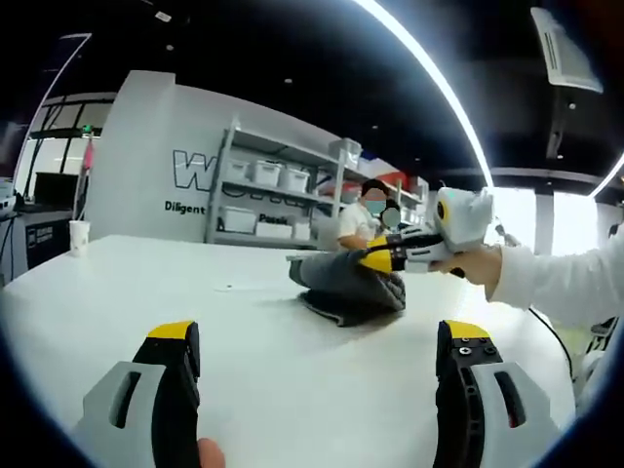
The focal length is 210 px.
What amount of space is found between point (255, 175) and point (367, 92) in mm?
1803

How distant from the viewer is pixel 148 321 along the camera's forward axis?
0.178m

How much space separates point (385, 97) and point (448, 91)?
90.8 centimetres

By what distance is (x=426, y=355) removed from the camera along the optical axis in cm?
20.3

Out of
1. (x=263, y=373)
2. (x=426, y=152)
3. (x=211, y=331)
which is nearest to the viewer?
(x=263, y=373)

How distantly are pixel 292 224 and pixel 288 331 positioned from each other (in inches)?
111.01

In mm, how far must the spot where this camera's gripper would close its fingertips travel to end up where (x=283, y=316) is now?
198

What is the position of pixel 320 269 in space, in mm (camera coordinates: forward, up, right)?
(328, -58, 7)

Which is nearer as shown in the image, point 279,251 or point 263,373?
point 263,373

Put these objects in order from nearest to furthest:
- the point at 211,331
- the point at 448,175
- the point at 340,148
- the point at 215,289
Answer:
1. the point at 211,331
2. the point at 215,289
3. the point at 340,148
4. the point at 448,175

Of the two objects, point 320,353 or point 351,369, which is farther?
point 320,353

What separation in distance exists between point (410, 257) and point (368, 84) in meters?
2.642

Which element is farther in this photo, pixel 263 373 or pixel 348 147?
pixel 348 147

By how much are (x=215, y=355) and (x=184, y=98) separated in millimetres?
3040

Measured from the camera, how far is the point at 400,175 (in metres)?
4.945

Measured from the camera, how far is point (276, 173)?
214.8 centimetres

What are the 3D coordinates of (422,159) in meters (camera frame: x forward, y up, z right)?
(4.033, 1.669, 2.414)

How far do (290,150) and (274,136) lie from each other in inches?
21.63

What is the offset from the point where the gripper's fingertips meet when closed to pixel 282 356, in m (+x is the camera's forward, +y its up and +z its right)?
(0.071, -0.084, -0.034)

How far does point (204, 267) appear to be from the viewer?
48.7 cm

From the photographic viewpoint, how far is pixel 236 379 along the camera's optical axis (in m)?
0.140

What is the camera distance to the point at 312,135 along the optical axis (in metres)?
3.174

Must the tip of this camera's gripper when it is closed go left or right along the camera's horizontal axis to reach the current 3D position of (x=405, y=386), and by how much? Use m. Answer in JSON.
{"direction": "right", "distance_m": 0.090}

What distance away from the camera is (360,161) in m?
3.104

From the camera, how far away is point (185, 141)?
204.5 centimetres

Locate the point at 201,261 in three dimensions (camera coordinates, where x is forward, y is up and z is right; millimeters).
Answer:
(545, -85, -342)

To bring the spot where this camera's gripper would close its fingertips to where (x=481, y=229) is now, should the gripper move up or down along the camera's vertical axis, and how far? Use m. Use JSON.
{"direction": "up", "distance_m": 0.054}
